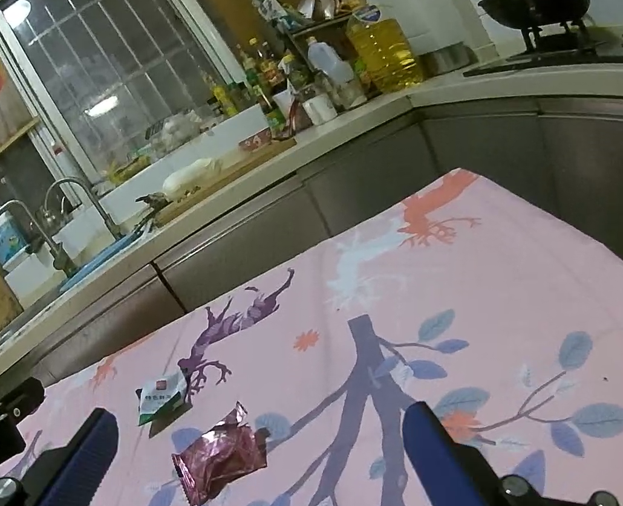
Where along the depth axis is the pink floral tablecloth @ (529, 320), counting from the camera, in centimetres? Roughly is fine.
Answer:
27 centimetres
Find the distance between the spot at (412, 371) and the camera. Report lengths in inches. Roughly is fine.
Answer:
11 inches
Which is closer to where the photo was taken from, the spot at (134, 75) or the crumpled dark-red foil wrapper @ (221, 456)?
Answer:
the crumpled dark-red foil wrapper @ (221, 456)
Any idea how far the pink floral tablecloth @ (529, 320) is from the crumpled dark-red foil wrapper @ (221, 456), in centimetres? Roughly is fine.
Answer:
28 centimetres
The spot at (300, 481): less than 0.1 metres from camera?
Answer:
no
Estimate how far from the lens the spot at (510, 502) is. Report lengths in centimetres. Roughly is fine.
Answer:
6 centimetres
